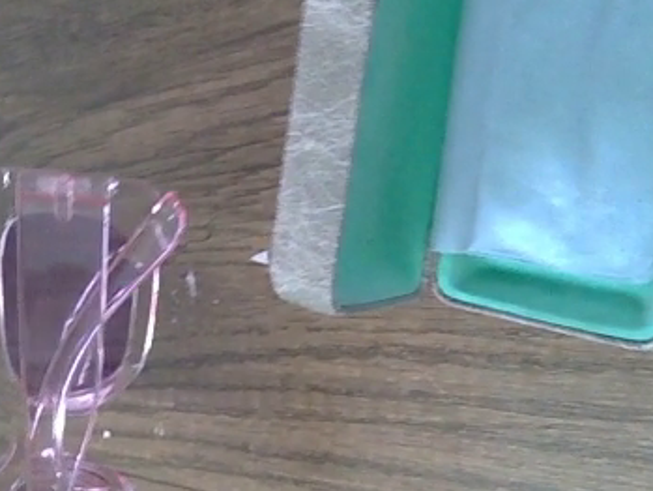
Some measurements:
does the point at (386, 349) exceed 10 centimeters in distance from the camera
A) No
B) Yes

B

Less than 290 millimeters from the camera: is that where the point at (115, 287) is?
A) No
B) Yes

B

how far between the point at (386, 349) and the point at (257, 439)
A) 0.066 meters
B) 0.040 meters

A

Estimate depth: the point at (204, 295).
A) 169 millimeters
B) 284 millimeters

B

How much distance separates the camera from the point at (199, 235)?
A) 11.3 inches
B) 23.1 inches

A

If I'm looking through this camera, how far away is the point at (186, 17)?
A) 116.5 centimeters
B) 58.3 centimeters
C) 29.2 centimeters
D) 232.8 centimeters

C

